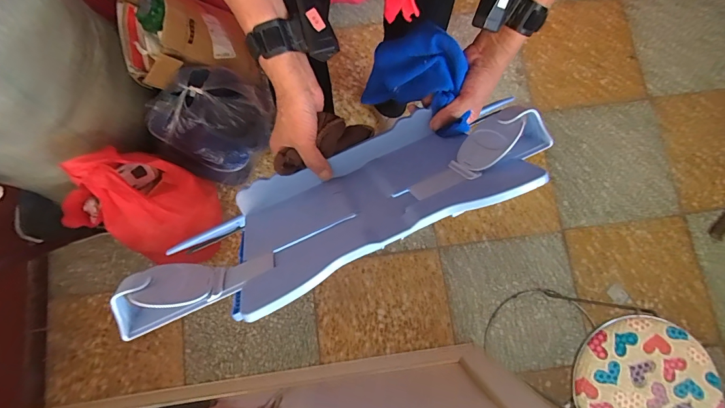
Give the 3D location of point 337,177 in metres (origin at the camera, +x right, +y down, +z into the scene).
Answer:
(-0.033, -0.035, 0.493)

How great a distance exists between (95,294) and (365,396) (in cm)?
84.4

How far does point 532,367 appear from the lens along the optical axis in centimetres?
116.0

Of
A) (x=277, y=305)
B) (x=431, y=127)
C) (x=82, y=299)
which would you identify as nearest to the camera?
(x=277, y=305)

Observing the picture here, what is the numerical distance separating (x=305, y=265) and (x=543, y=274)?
3.496 feet

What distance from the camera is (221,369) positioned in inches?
44.48

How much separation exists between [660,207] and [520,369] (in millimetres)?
720

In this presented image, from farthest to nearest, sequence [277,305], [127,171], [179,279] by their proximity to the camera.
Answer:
[127,171] > [179,279] > [277,305]

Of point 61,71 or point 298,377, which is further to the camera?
point 298,377

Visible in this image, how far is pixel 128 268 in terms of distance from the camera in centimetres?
112.3

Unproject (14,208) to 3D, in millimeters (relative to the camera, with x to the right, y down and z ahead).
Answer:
(-1042, 15, 1130)

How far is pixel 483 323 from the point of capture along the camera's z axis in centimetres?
116.4

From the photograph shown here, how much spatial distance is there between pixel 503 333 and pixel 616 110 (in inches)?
33.27

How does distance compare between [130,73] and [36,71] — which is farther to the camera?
[130,73]

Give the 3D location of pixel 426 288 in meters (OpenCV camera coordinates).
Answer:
(0.203, 0.266, 1.190)

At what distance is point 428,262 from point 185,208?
2.395ft

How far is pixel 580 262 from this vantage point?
1.204m

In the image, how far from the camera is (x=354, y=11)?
1.378 m

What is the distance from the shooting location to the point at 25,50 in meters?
0.709

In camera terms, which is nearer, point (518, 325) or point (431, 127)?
point (431, 127)

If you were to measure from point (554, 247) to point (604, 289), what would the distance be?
0.195m

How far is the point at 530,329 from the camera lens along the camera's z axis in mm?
1174

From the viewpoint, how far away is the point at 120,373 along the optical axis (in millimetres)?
1123
